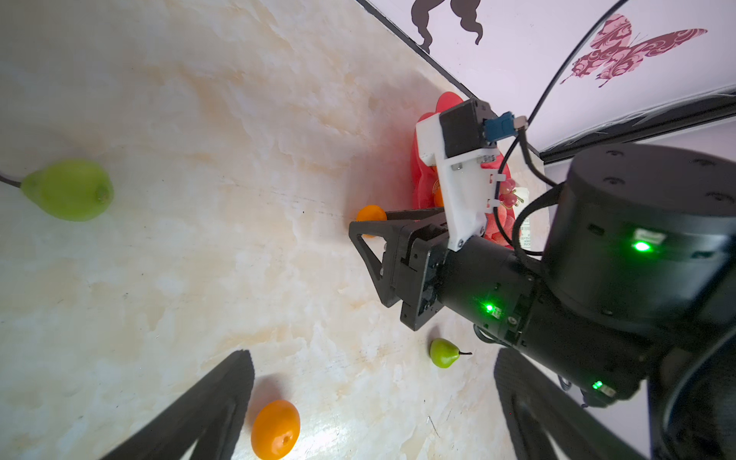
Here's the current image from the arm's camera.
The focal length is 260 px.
Suppose you tipped the photo onto its side so its top edge faced right. Which of the green pear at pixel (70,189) or the orange at pixel (274,435) would sit nearer the right edge?
=> the green pear
Asked to hand over the right-hand one of the two as seen in the picture, which would you give, the green pear or the orange at pixel (274,435)?
=> the orange
In a horizontally flipped copy of this photo, which side of the green pear would the orange at pixel (274,435) be on: right or left?
=> left
Reading the photo row by row from the bottom, which of the orange at pixel (274,435) or the green pear would you reach first?
=> the orange
